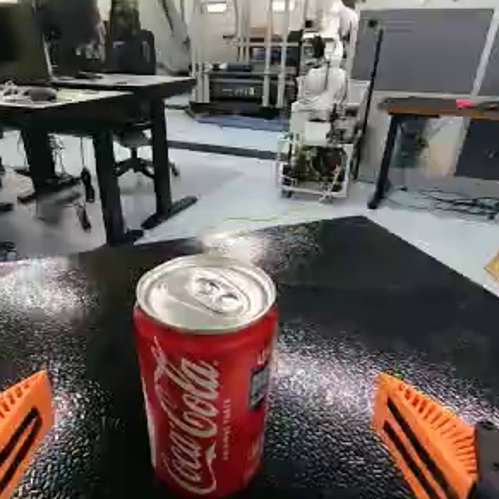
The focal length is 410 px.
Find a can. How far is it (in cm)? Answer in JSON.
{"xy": [204, 307], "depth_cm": 15.5}
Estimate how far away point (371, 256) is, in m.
0.42
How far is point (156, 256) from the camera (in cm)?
42.1
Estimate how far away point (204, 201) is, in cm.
284.3
